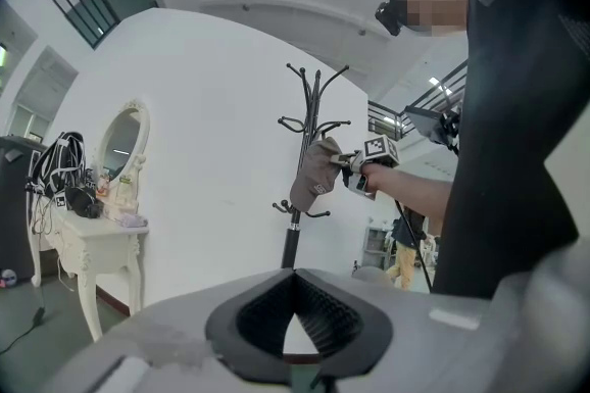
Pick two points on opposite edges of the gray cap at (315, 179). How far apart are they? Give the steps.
Actual span ≈ 28.4 cm
Edge pixels: (302, 212), (332, 138)
Span in the image = √((332 − 302)² + (212 − 138)²) = 80 px
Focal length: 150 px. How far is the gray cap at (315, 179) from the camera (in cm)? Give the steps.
Distance from the camera = focal length × actual span ÷ span in the image = 150 × 28.4 ÷ 80 = 53.2 cm
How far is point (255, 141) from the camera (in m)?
0.88
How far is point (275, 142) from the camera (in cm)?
89.7
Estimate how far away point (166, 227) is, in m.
0.74
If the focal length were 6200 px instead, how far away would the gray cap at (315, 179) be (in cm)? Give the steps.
Distance from the camera = focal length × actual span ÷ span in the image = 6200 × 28.4 ÷ 80 = 2201.0 cm
